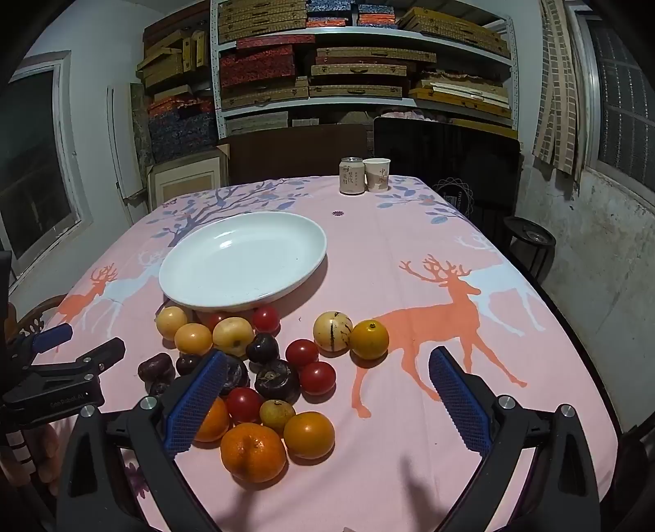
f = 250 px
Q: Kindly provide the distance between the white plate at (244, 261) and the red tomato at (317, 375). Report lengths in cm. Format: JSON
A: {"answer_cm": 24}
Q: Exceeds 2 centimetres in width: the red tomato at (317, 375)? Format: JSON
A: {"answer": true}
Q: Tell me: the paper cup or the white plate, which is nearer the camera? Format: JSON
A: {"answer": "white plate"}
